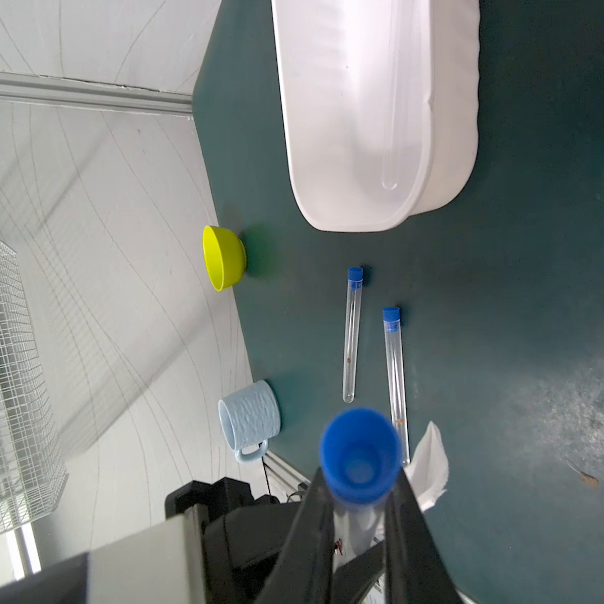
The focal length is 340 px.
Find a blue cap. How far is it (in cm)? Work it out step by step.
Pixel: (358, 445)
Edge pixels: (320, 459), (399, 453)
Size in pixels = sqrt((399 - 320)^2 + (459 - 453)^2) = 79 px
Actual size ≈ 1.7 cm
Distance = focal length * actual size / size in pixels = 340 * 1.7 / 79 = 7.3 cm
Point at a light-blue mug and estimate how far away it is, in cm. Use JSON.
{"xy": [247, 409], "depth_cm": 59.7}
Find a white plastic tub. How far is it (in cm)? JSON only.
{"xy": [378, 101], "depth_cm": 28.9}
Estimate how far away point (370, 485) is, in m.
0.070
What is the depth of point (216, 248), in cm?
62.5
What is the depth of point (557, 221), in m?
0.197
